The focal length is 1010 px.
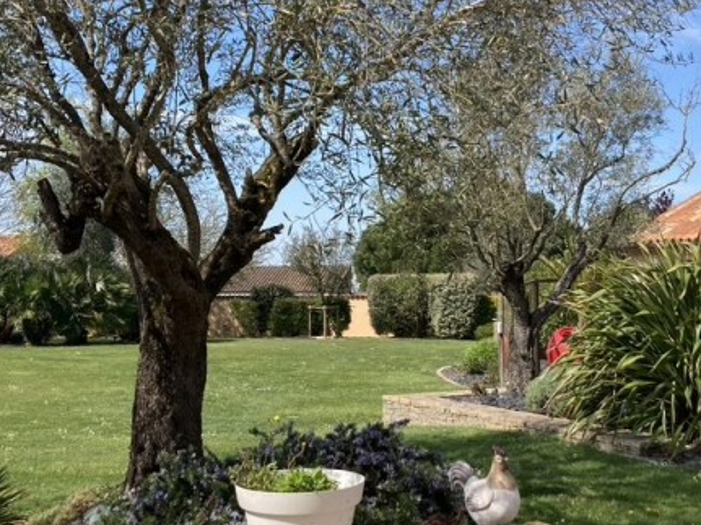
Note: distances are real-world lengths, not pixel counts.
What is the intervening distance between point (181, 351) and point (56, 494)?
8.38 ft

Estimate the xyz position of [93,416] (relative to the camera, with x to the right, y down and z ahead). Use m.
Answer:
(-3.48, 2.11, 13.99)

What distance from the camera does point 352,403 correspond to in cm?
1536

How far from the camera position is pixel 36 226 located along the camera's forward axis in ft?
112

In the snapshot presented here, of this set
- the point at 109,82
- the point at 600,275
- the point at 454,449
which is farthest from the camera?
the point at 600,275

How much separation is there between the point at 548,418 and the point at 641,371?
54.3 inches

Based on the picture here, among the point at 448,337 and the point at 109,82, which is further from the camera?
the point at 448,337

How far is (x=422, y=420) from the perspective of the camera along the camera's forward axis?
13130mm

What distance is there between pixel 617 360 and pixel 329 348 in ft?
59.0

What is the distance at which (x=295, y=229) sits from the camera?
21.9 feet

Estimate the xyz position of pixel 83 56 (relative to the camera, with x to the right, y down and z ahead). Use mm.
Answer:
(-1352, -1050, 5336)

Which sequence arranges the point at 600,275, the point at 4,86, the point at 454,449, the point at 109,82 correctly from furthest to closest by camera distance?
the point at 600,275
the point at 454,449
the point at 109,82
the point at 4,86

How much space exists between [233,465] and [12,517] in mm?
1229

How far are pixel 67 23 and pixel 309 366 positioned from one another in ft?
57.7

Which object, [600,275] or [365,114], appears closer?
[365,114]

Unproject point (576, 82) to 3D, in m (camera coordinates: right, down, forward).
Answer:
(1.74, -1.39, 7.73)

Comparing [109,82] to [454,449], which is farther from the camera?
[454,449]

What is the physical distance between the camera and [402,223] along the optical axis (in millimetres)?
7623

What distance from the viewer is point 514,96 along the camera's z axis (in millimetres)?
6212

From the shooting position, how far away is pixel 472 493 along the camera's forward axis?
4.81 m

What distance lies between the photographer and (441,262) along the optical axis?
15.4m

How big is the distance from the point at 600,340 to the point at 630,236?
11.4 feet

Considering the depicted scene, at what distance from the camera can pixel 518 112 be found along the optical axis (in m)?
6.35
